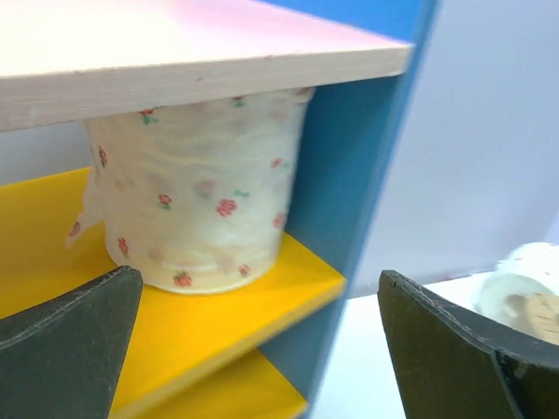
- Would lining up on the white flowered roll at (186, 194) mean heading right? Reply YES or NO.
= NO
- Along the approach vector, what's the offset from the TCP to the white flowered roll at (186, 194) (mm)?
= 44
